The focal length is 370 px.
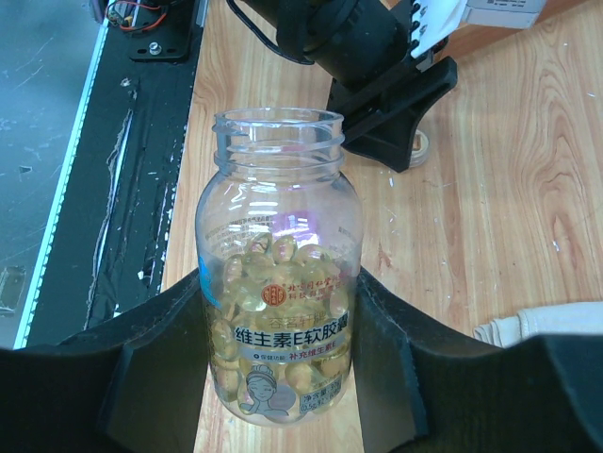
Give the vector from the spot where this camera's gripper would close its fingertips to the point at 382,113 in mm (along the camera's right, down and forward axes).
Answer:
(66, -98, 112)

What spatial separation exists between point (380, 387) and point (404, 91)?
0.214 meters

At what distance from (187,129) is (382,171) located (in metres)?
0.206

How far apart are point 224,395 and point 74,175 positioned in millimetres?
354

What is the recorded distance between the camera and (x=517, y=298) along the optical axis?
12.11 inches

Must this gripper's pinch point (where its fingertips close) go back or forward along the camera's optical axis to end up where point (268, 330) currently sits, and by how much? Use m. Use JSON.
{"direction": "back", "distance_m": 0.053}

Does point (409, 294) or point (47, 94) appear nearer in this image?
point (409, 294)

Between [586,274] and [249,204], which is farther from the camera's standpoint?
[586,274]

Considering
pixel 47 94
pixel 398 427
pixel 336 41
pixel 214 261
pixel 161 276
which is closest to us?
pixel 398 427

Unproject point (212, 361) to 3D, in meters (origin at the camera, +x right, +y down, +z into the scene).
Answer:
(-0.028, 0.044, 0.116)

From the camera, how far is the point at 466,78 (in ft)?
1.241

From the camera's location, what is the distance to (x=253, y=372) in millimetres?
103

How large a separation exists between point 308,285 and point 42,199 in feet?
1.271

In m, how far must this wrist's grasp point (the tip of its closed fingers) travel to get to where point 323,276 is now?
0.057

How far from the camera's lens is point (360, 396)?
114 millimetres

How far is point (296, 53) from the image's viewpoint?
245mm

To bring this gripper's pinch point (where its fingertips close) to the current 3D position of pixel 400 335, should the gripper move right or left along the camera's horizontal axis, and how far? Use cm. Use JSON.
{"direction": "right", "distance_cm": 2.8}

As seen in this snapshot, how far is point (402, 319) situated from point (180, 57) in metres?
0.417

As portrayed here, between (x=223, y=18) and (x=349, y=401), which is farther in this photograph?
(x=223, y=18)

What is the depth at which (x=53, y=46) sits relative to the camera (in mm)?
437

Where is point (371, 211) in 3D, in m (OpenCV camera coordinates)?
(0.068, -0.011, 0.342)

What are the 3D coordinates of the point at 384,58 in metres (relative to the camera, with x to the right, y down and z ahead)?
(0.058, -0.111, 0.245)

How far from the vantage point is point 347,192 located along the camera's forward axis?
9.9 cm

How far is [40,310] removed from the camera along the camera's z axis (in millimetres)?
336

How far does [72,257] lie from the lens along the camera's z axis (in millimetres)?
350

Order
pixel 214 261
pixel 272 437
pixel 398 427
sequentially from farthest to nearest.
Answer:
pixel 272 437, pixel 214 261, pixel 398 427

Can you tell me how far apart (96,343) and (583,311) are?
33.2 centimetres
